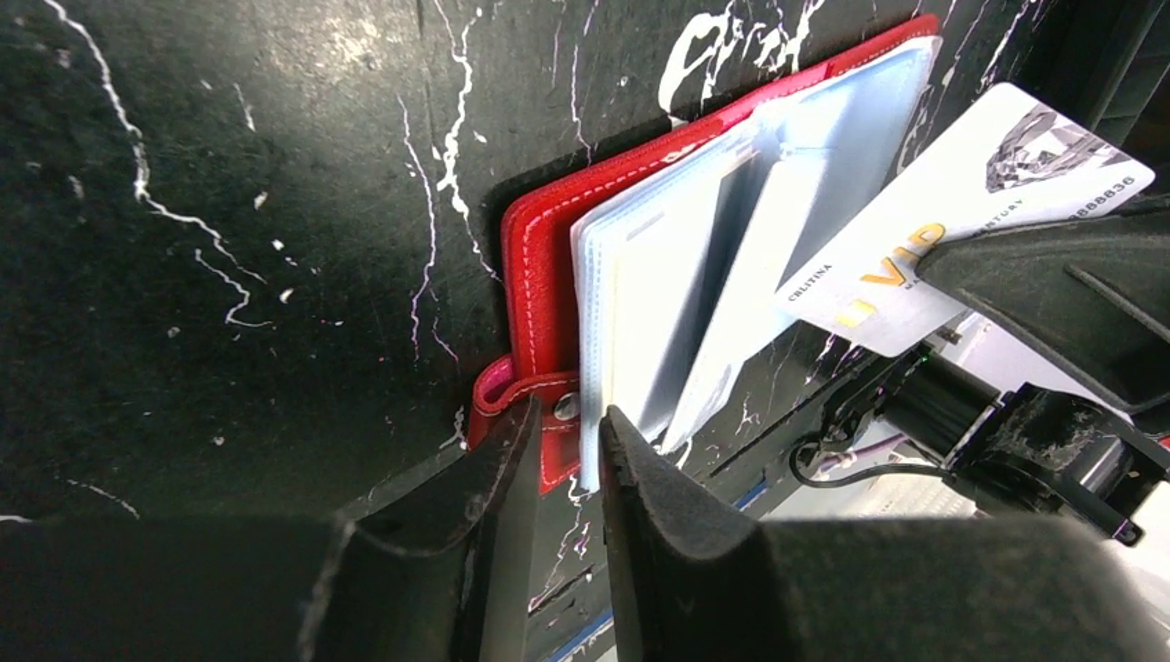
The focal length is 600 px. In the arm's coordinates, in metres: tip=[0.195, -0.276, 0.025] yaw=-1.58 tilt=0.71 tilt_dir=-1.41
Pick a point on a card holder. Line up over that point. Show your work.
Card holder: pixel (534, 371)
Spot straight below the gripper: (564, 407)
Gap right in the picture ≈ -0.006 m
Gap up in the picture ≈ 0.013 m
Picture right, in the arm's axes = (cos(yaw), sin(yaw)) = (cos(-1.58), sin(-1.58)) = (-0.009, -1.000)
Picture up, in the arm's axes = (-sin(yaw), cos(yaw)) = (1.000, -0.009)
Move = gap right × picture right + gap up × picture up = -0.006 × (-0.009, -1.000) + 0.013 × (1.000, -0.009) = (0.013, 0.006) m
Target = tip + move = (0.195, -0.276) + (0.013, 0.006) = (0.208, -0.270) m
Distance to move = √(0.013² + 0.006²) = 0.014 m
Lined up before the move (within 0.02 m)? 0.014 < 0.02, so yes
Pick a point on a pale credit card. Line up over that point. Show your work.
Pale credit card: pixel (1017, 168)
Spot straight below the gripper: (564, 407)
Gap right in the picture ≈ 0.116 m
Gap up in the picture ≈ 0.043 m
Picture right, in the arm's axes = (cos(yaw), sin(yaw)) = (cos(-1.58), sin(-1.58)) = (-0.009, -1.000)
Picture up, in the arm's axes = (-sin(yaw), cos(yaw)) = (1.000, -0.009)
Move = gap right × picture right + gap up × picture up = 0.116 × (-0.009, -1.000) + 0.043 × (1.000, -0.009) = (0.042, -0.116) m
Target = tip + move = (0.195, -0.276) + (0.042, -0.116) = (0.237, -0.392) m
Distance to move = √(0.042² + (-0.116)²) = 0.123 m
Lined up before the move (within 0.02 m)? 0.123 ≥ 0.02, so no
